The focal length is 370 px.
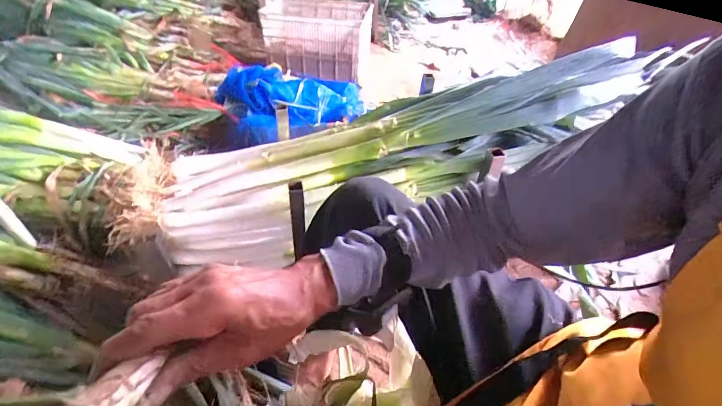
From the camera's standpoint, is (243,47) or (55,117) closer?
(55,117)

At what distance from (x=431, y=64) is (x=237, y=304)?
240.2 centimetres

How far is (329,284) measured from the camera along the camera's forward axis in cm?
31.0

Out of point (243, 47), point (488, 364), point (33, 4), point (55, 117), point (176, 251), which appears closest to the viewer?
point (488, 364)

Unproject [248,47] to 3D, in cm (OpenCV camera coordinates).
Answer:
(-74.7, -103.1, 244.3)

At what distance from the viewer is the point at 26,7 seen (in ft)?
4.847

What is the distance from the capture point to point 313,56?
6.803ft

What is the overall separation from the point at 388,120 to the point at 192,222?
0.410 m

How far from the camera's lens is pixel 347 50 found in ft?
6.802

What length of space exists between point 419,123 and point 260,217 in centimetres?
34.0

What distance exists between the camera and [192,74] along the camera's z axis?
1730 millimetres

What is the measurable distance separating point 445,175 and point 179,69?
62.84 inches

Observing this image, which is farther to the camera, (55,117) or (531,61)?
(531,61)

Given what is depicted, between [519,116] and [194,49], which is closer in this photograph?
[519,116]

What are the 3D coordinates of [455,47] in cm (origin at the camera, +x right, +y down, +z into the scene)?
(65.4, -108.1, 255.2)

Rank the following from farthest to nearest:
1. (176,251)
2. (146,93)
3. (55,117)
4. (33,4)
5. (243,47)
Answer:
(243,47), (33,4), (146,93), (55,117), (176,251)

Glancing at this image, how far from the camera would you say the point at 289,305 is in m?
0.282

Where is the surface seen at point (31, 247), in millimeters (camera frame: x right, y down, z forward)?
(-686, 94, 765)

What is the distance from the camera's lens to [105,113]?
1170 mm

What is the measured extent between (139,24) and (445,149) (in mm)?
1823

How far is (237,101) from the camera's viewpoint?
1294mm

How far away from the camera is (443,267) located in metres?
0.379

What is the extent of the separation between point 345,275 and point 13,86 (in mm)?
1440
